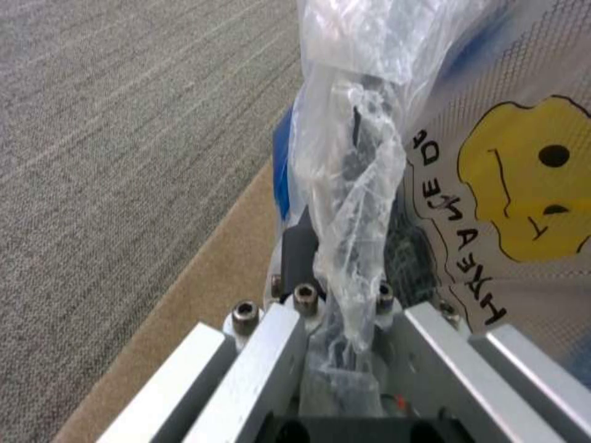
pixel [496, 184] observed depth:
20cm.
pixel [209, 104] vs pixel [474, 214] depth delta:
40cm.
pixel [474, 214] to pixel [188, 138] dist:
49cm.
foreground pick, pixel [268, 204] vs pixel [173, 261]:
Pixel [173, 261].
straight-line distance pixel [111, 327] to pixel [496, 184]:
43cm.
